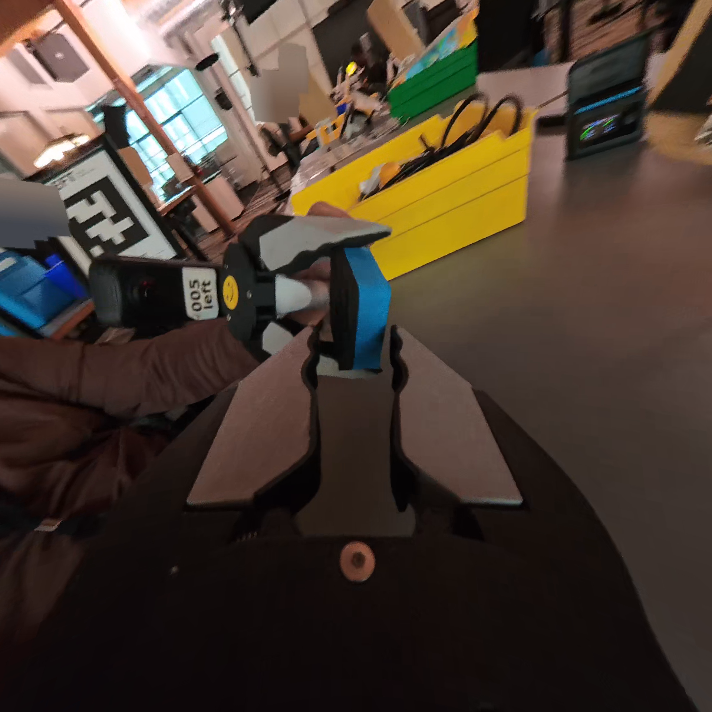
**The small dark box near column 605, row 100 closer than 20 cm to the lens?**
no

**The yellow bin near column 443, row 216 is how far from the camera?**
Its depth is about 32.5 cm.

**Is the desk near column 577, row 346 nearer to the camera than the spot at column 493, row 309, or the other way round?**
The desk near column 577, row 346, it seems.

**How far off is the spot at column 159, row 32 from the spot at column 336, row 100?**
Somewhere around 381.8 cm.

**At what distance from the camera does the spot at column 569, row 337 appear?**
Roughly 21.9 cm from the viewpoint.

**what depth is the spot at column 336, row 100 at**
Maybe 331.0 cm.

